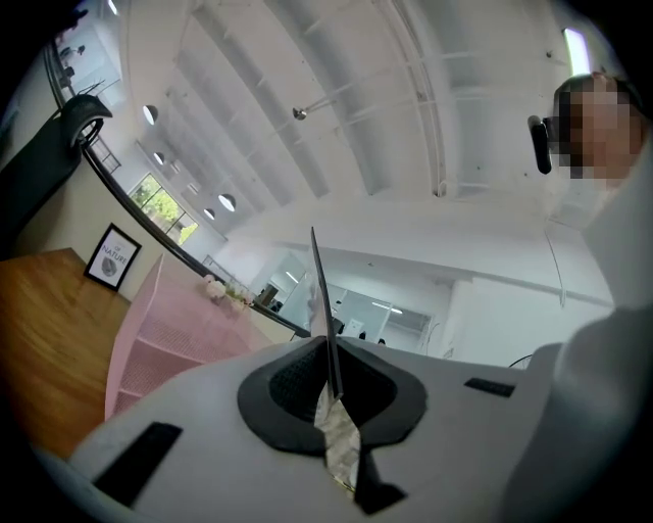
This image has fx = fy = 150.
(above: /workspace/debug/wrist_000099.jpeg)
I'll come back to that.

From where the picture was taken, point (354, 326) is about 3.38 m away.
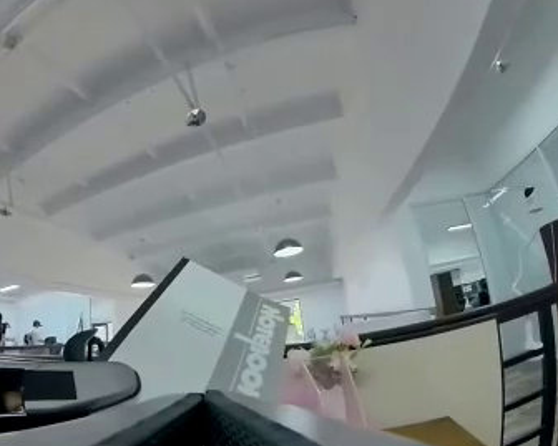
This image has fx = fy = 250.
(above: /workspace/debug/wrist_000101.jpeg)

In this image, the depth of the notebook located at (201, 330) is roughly 0.20 m.
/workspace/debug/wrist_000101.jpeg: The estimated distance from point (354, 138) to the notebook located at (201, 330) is 3.72 m.
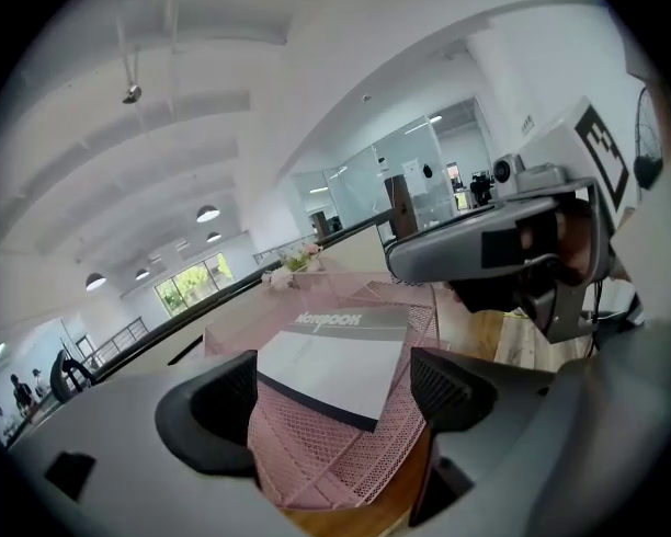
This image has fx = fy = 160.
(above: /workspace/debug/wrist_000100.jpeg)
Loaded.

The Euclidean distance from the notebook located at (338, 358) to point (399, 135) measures 3.74 m.
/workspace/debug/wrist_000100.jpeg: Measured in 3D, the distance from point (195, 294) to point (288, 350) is 6.60 m.
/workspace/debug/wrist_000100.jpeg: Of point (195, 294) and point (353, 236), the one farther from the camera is point (195, 294).
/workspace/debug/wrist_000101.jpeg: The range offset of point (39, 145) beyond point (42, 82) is 0.50 m.
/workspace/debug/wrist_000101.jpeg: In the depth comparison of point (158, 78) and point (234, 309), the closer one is point (234, 309).
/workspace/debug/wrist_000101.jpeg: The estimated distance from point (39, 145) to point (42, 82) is 0.93 m.
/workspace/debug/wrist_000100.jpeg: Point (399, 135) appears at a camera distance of 2.53 m.
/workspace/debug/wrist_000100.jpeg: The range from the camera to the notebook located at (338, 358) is 0.17 m.
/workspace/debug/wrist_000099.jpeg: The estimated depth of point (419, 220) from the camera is 1.87 m.
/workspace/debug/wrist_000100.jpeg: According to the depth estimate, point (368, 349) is 0.17 m from the camera.
